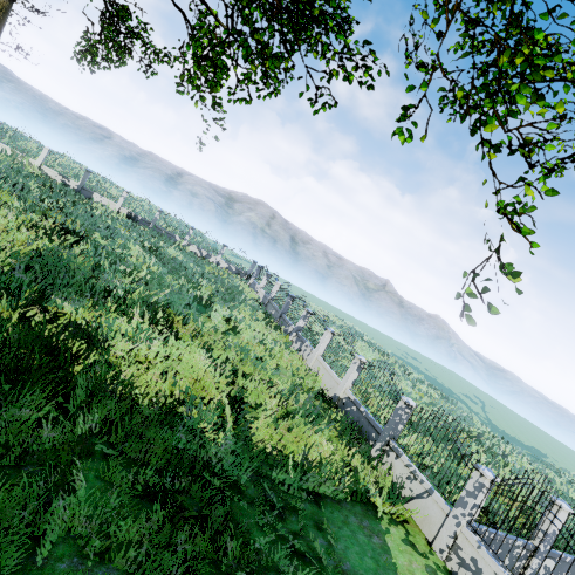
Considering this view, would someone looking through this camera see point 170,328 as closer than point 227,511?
No

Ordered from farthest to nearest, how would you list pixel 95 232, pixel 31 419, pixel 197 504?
1. pixel 95 232
2. pixel 197 504
3. pixel 31 419

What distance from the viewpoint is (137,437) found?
681 centimetres

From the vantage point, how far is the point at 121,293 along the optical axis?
46.2 ft

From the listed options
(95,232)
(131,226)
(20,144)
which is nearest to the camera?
(95,232)

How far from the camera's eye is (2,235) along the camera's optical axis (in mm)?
12028

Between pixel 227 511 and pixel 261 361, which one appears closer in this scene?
pixel 227 511

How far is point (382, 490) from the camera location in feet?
33.9

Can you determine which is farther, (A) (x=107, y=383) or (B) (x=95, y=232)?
(B) (x=95, y=232)

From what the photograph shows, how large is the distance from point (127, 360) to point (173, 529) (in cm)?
424

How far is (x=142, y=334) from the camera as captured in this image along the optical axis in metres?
11.8

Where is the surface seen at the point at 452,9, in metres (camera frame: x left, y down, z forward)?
(-2.73, -4.57, 5.68)

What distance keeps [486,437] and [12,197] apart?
3097cm

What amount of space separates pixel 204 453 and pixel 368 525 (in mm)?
4253

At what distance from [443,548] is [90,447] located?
8136mm

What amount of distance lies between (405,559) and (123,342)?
823 cm

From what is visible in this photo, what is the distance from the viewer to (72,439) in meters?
6.51

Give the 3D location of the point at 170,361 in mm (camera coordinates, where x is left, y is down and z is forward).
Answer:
(3200, 1991, 10747)

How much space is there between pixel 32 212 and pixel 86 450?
1507 centimetres

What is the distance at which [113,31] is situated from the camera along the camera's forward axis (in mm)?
26519

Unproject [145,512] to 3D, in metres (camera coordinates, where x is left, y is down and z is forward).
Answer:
(1.99, 3.16, 5.72)

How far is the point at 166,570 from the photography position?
5.11 m

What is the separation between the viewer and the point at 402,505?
10603 mm
